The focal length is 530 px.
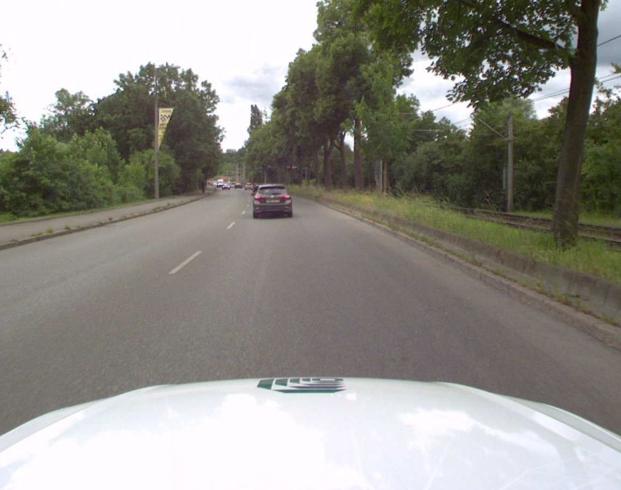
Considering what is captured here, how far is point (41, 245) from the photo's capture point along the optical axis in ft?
44.1

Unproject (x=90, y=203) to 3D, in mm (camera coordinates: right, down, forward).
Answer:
(-12115, -2299, 28329)

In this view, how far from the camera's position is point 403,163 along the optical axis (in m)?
67.4

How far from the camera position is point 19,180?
2317 centimetres

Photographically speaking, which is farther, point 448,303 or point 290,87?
point 290,87

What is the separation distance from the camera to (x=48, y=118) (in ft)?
218

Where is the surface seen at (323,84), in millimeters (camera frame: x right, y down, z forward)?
(790, -10399, 33514)

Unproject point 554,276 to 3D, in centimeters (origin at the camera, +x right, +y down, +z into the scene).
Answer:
(289, 35, 647)

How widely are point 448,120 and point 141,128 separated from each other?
3879 centimetres

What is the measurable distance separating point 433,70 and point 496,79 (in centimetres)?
292

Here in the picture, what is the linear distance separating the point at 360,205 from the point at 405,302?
1805 centimetres

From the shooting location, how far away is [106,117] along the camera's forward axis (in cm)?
5879

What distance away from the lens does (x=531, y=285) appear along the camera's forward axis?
274 inches

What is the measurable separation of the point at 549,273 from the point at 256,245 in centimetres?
745

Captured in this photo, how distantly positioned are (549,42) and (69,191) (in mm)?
21499

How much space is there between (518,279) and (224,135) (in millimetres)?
65305

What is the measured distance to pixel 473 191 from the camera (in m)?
48.4

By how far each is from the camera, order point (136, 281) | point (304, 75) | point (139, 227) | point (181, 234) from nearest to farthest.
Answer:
1. point (136, 281)
2. point (181, 234)
3. point (139, 227)
4. point (304, 75)

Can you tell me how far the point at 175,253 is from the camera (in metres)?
11.6

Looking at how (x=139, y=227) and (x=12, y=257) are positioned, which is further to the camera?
(x=139, y=227)

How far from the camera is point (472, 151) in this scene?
47.7 metres

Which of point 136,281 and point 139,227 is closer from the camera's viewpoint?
point 136,281

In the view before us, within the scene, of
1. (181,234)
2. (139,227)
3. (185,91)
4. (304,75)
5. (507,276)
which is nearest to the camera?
(507,276)
